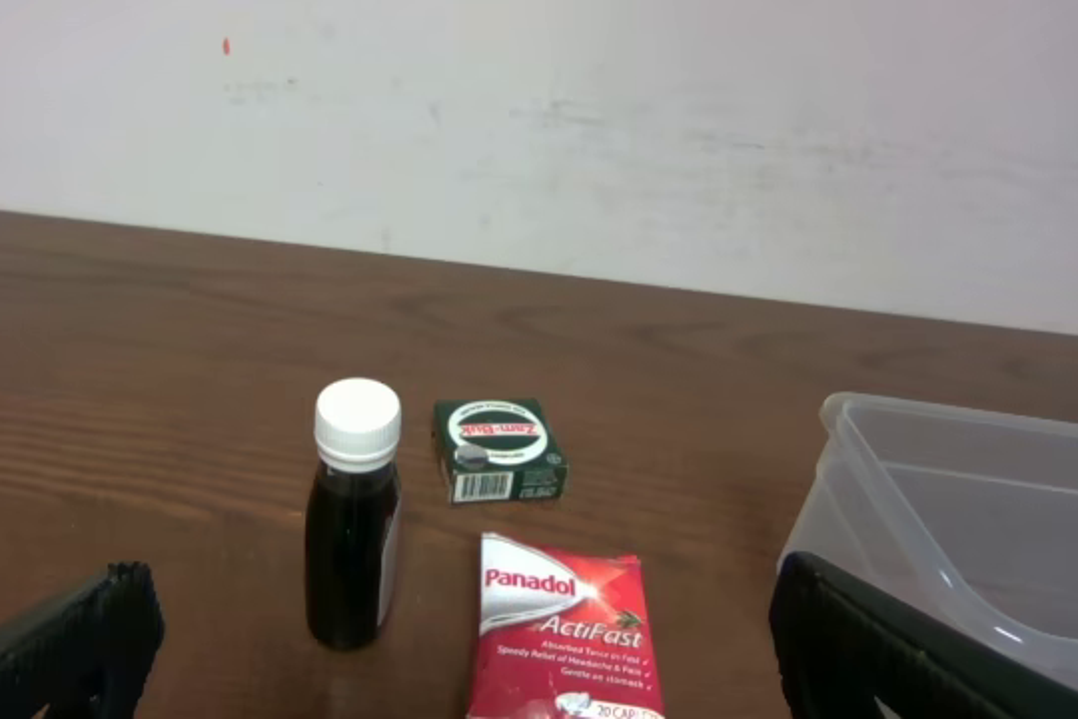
Question: is the bottle at column 354, row 502 thinner than 4.4 cm across
Answer: yes

Question: How far into the scene is the bottle at column 354, row 502, counting from the camera?
Answer: about 22.8 cm

